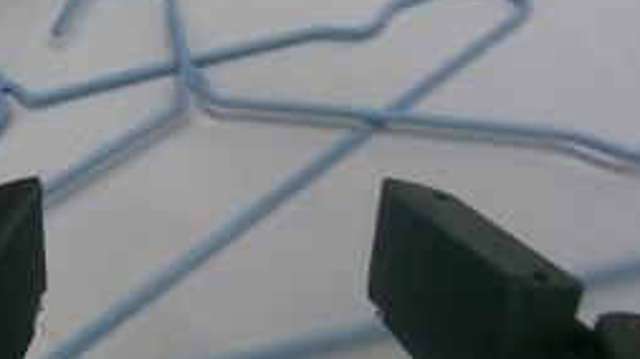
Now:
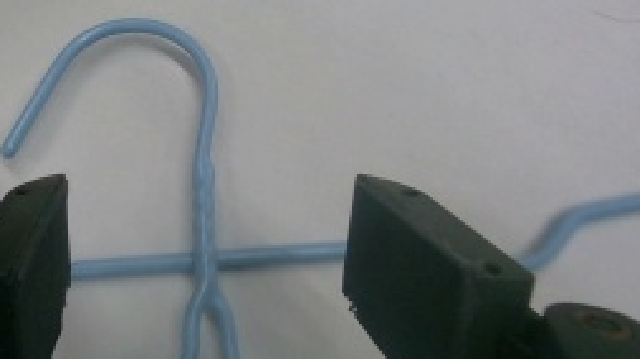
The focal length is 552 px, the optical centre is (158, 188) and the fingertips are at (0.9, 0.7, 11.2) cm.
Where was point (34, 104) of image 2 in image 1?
[67, 8]
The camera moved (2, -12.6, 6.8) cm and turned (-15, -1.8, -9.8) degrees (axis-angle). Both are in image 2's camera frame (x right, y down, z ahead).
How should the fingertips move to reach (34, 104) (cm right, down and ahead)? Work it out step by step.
Match in image 1: (67, 8)
Lens distortion: small
Without the rotation = (67, 8) rotated by (15, 1.8, 9.8) degrees = (123, -183)
Parallax in y = -183 - 104 = -287 px
Pixels from centre = -183 - 188 = -371 px
Depth = (focal length * move down - pixels from centre * move ahead) / parallax = (552 * (-12.6) - (-371) * 6.8) / (-287) = (-6955.2 - (-2522.8)) / (-287) = -4432.4 / (-287) = 15.4 cm
Right of the camera = (x - centre x) * depth / focal length = (34 - 158) * 15.4 / 552 = -3.5 cm
Down from the camera = (y - centre y) * depth / focal length = (104 - 188) * 15.4 / 552 = -2.3 cm
Offset = (right, down, depth) - fingertips = (-3.5, -2.3, 15.4) - (0.9, 0.7, 11.2) = (-4.4, -3.0, 4.2) cm
Would closing now pinch that exact spot? no
